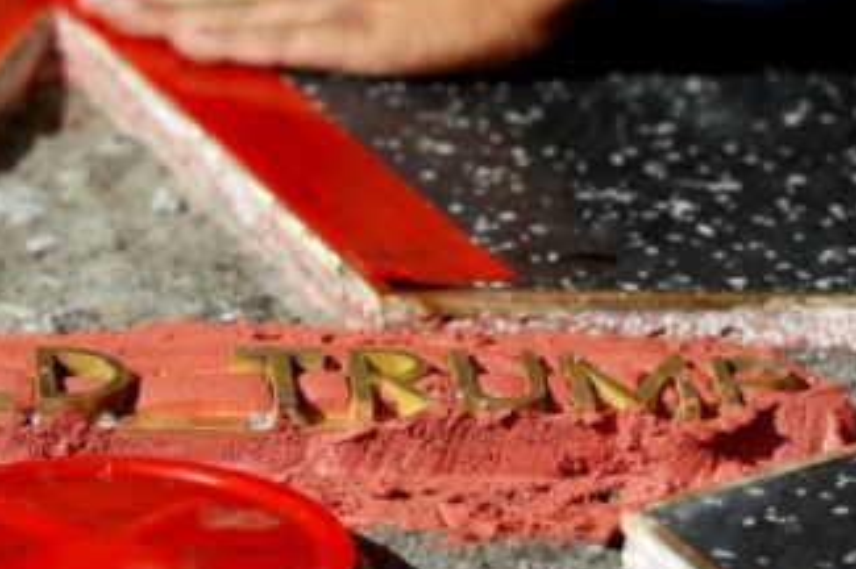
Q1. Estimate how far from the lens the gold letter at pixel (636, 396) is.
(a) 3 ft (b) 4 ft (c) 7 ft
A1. (b)

